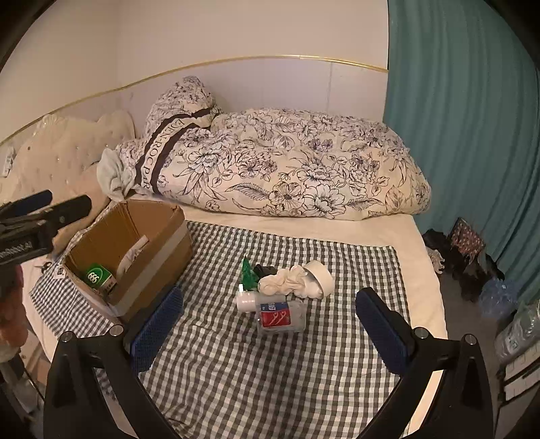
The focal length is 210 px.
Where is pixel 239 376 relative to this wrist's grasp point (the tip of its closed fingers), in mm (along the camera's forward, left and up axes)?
(160, 54, -222)

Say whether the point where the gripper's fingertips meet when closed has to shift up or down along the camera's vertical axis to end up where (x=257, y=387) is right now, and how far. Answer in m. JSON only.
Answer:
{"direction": "down", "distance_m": 0.232}

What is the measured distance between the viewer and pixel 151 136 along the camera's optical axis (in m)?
0.644

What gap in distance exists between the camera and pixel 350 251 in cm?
51.2

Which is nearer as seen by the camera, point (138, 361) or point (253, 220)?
point (138, 361)

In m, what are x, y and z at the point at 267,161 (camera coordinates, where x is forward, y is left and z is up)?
(0.630, 0.006, 0.203)

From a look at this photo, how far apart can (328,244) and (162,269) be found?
40.5cm

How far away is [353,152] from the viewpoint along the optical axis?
2.086 feet

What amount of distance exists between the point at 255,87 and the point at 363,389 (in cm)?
141.3

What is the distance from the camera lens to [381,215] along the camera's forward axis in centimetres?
64.2

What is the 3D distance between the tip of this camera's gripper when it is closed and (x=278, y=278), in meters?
0.261

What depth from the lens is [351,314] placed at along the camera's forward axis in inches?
14.84

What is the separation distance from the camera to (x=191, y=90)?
2.847ft

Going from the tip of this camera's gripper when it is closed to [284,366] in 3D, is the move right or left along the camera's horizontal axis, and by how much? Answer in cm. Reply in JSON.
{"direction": "right", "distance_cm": 2.4}

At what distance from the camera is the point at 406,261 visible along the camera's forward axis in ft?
1.550

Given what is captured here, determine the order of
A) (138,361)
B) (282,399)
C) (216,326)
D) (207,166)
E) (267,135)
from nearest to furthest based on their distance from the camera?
(138,361), (282,399), (216,326), (207,166), (267,135)

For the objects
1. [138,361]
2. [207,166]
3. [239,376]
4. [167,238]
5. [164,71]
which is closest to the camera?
[138,361]

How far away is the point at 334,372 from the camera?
0.941 feet

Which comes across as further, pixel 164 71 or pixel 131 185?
pixel 164 71

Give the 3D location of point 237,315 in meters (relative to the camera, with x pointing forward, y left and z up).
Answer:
(0.390, 0.066, -0.179)

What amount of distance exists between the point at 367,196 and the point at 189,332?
604 millimetres

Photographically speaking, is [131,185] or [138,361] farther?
[131,185]

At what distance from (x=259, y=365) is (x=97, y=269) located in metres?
0.415

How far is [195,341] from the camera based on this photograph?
0.337m

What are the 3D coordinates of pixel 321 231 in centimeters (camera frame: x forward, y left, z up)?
(59.0, -14.9, -1.3)

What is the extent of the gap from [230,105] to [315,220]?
3.325 feet

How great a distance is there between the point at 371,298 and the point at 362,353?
31.8 centimetres
